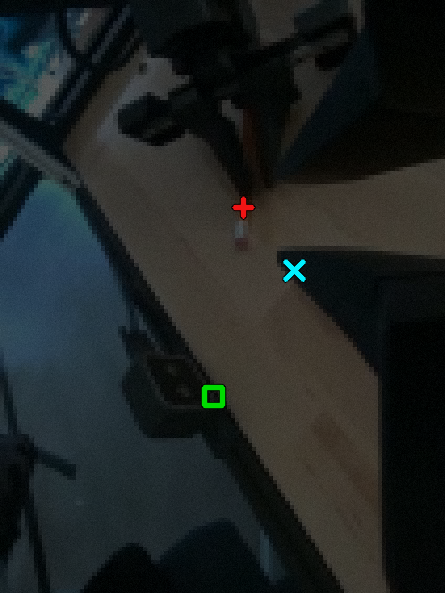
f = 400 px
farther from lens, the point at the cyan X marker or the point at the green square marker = point at the green square marker
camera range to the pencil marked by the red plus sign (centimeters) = 29.7
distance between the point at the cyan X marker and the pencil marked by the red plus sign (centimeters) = 21.4
